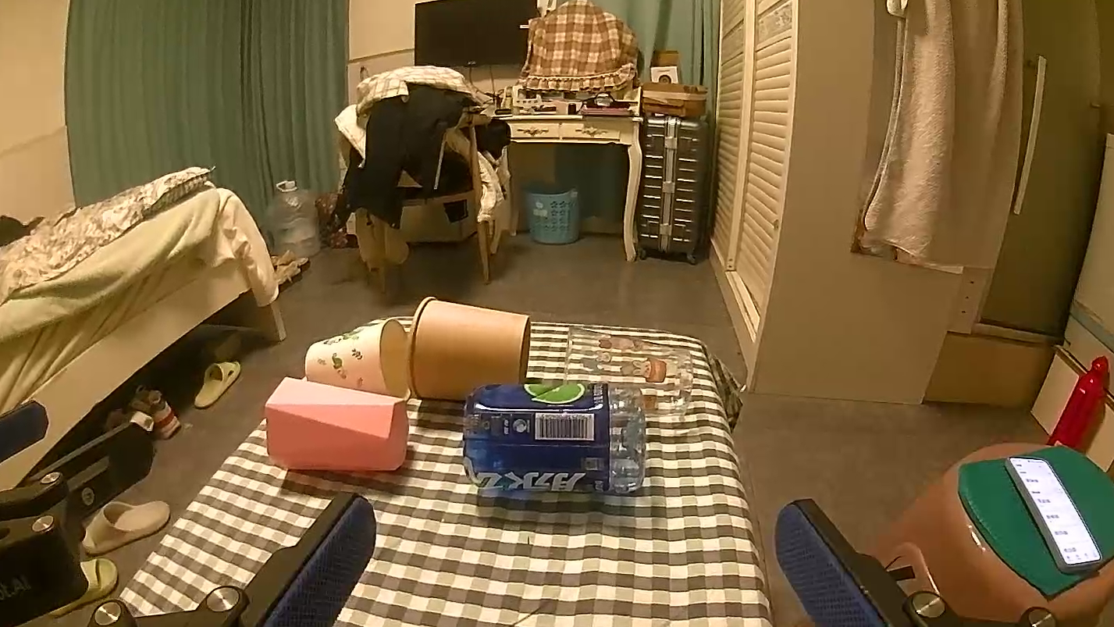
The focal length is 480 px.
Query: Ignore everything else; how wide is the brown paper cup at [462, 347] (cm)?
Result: 9.2 centimetres
